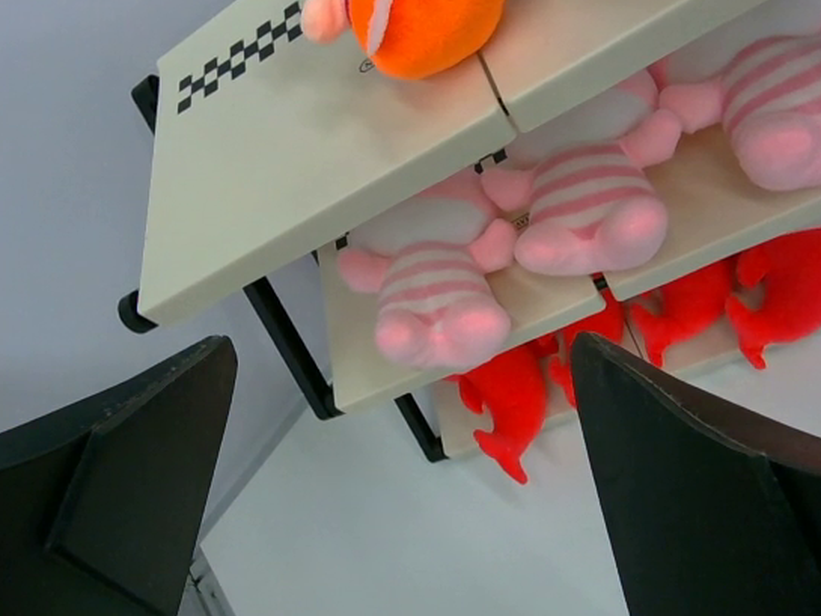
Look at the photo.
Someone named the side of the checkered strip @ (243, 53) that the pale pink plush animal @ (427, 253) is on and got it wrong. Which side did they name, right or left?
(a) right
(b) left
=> b
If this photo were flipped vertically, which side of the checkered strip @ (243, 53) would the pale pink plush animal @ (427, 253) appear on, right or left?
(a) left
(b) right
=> b
